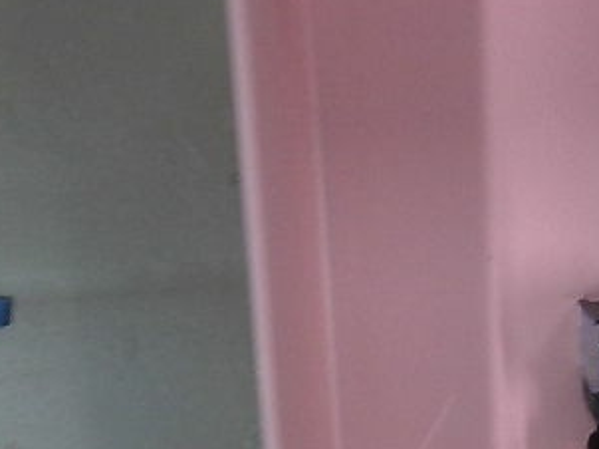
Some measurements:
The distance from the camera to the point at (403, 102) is 0.324 m.
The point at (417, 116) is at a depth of 0.324 m.
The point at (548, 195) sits 0.323 m from the camera.
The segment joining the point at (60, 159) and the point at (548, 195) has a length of 0.172 m.
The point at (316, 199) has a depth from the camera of 0.329 m.
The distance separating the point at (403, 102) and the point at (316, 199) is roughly 0.046 m.
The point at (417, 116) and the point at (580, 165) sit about 0.061 m from each other.
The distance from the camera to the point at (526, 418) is 0.331 m.
